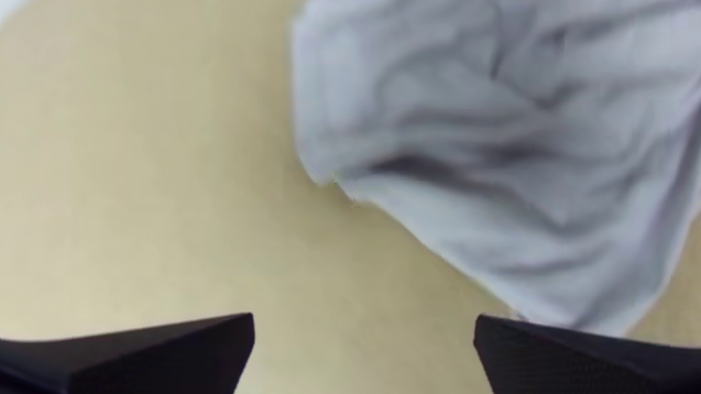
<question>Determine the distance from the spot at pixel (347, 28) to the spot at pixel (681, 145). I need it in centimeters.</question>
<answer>25.8 cm</answer>
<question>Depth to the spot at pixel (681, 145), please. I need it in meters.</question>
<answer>0.202 m</answer>
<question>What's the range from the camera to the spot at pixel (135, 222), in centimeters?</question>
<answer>20.1 cm</answer>
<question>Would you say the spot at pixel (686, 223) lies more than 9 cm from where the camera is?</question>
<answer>Yes</answer>
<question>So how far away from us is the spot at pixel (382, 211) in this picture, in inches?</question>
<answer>7.9 in</answer>
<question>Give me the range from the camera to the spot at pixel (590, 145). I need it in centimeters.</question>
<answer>20.2 cm</answer>
